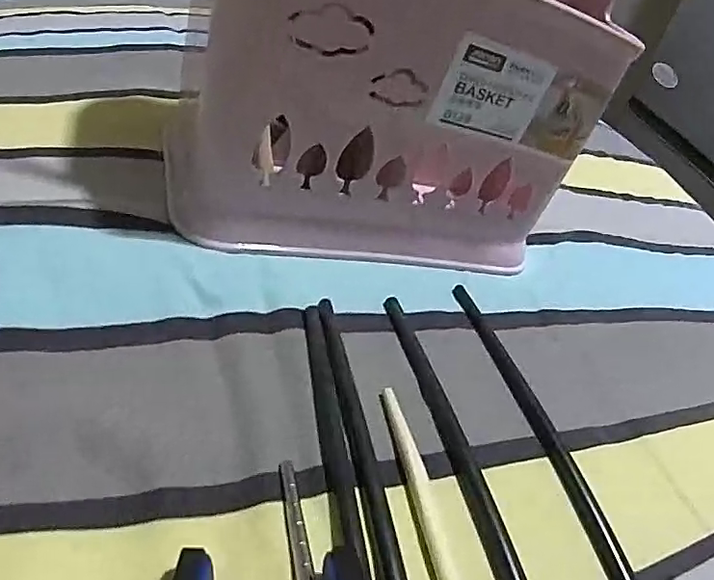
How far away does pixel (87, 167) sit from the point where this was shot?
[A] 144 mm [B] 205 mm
B

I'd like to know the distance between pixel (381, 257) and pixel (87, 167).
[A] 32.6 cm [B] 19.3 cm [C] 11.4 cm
C

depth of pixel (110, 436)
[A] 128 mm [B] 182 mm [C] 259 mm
A

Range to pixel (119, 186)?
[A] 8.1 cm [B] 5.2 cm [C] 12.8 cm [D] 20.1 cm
D

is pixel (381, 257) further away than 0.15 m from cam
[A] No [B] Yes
B

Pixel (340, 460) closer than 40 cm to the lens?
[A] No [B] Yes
B

